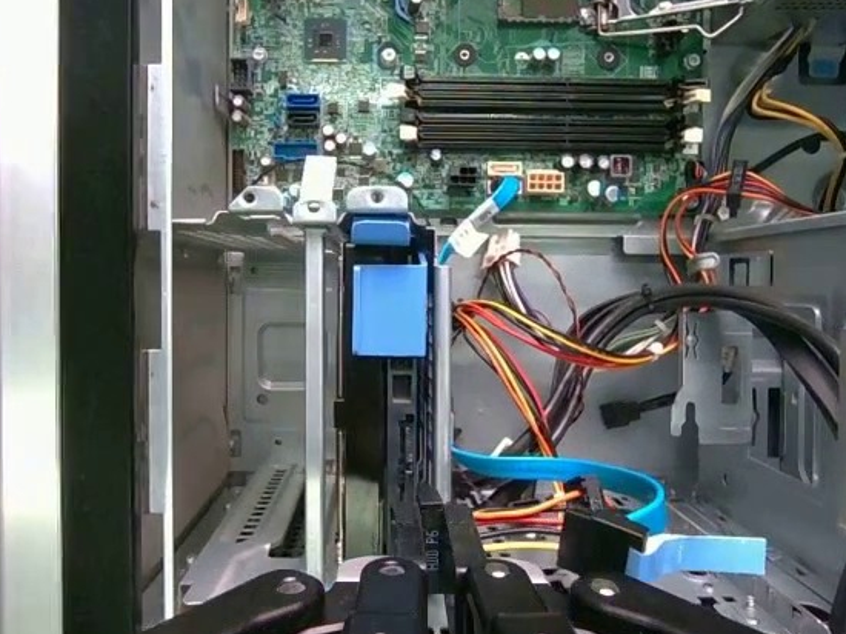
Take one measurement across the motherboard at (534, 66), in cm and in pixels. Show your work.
Real size ≈ 24.1 cm
Endpoints: (229, 66), (702, 66)
Size in pixels = 702 - 229 = 473 px
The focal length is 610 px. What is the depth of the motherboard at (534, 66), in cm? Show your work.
Distance from the camera = focal length × real size / size in pixels = 610 × 24.1 / 473 = 31.1 cm
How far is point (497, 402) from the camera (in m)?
0.328
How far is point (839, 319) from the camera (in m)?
0.219
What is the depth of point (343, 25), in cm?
30.9
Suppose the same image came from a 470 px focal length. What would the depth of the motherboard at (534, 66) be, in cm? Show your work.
Distance from the camera = focal length × real size / size in pixels = 470 × 24.1 / 473 = 23.9 cm
